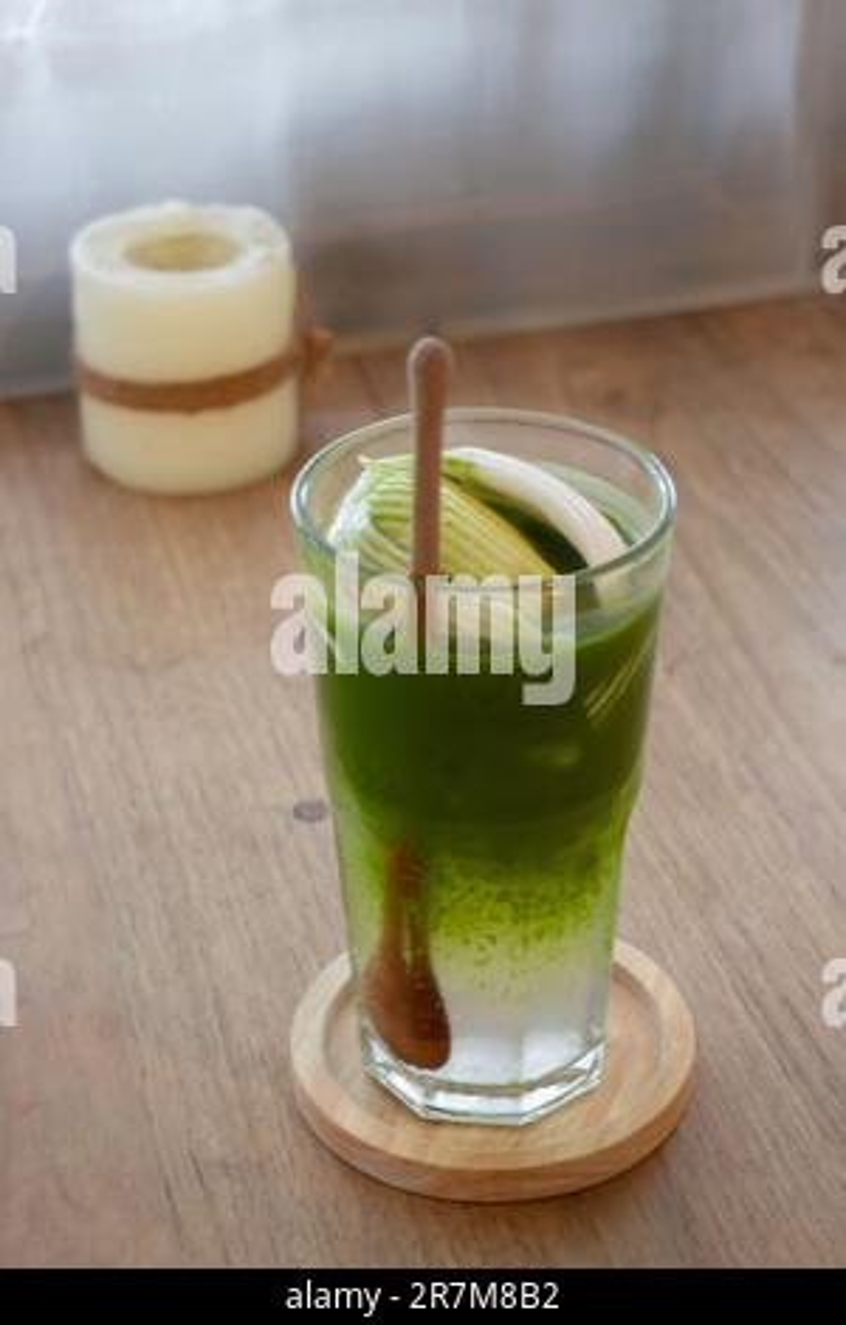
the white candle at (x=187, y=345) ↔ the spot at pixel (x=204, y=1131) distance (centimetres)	34.7
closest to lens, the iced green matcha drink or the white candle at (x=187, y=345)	iced green matcha drink
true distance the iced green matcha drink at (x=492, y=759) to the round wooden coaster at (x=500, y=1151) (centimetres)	10.5
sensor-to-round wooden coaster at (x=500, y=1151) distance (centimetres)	83.7
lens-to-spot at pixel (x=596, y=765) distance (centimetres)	80.9
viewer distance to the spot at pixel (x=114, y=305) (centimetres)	111.9
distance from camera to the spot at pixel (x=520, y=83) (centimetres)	122.6
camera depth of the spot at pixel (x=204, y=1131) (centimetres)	85.3
